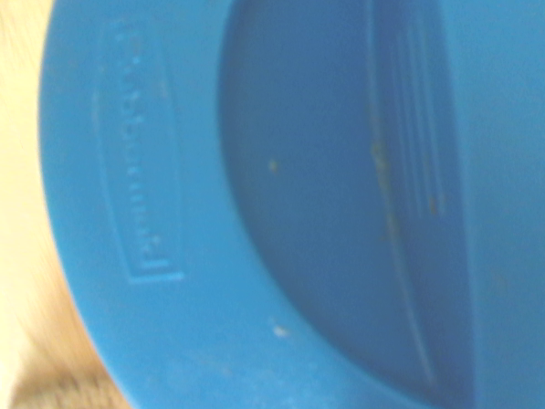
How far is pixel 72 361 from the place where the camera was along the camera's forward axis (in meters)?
0.467

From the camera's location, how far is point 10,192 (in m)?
0.358

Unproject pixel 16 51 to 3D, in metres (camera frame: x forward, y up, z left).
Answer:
(0.306, 0.084, 0.141)

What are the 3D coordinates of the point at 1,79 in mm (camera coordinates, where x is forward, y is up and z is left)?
(313, 70, 153)

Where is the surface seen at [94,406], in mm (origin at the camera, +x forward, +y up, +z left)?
(452, -163, 143)

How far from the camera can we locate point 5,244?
380 millimetres

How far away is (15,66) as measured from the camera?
0.310 metres

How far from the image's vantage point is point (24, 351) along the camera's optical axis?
0.441 meters

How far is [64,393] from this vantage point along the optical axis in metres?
0.442

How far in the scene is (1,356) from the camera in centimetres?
43.6

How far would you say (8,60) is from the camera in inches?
12.10

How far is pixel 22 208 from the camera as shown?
0.368 metres

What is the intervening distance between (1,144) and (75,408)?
0.228m
